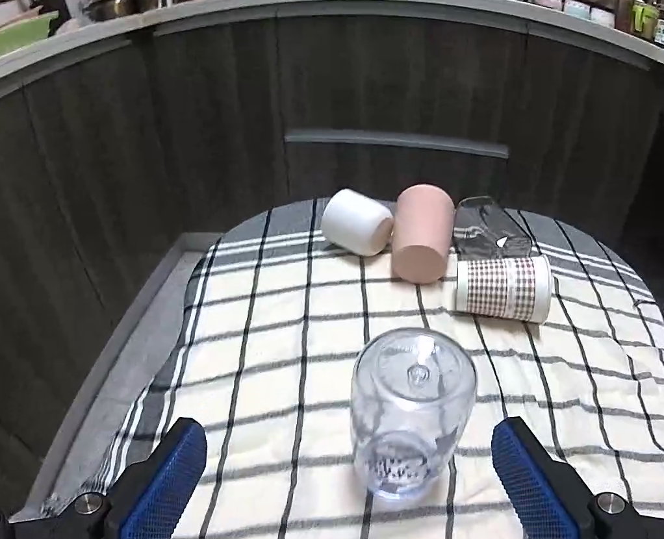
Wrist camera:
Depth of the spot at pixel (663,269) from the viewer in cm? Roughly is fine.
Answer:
74
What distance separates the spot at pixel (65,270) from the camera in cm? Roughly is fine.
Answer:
74
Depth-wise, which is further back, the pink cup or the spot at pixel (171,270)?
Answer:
spot at pixel (171,270)
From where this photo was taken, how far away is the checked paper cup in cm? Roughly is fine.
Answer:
36
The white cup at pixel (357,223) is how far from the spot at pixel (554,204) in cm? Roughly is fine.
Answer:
82
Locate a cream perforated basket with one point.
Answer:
Cream perforated basket not found
